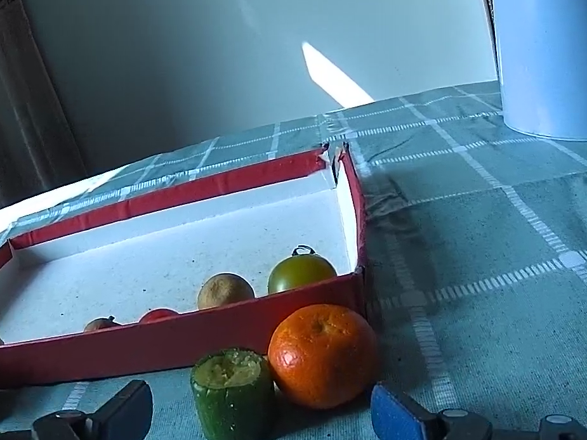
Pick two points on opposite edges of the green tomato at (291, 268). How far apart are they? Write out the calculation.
True size ≈ 2.7 cm
Edge pixels: (269, 274), (325, 259)
Size in pixels = √((325 − 269)² + (274 − 259)²) = 58 px
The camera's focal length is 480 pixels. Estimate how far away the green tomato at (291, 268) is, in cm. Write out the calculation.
Depth = focal length × true size ÷ size in pixels = 480 × 2.7 ÷ 58 = 22.3 cm
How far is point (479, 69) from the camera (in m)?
0.880
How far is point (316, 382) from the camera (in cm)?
16.9
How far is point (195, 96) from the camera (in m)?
1.152
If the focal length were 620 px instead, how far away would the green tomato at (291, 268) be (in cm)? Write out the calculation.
Depth = focal length × true size ÷ size in pixels = 620 × 2.7 ÷ 58 = 28.9 cm
